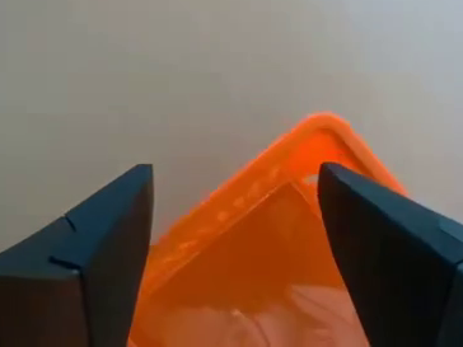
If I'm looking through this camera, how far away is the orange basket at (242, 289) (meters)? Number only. 0.172
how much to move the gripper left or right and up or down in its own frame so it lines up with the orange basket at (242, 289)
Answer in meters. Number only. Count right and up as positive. 0.003, -0.071
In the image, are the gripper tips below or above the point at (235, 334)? above
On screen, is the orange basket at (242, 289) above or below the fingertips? below
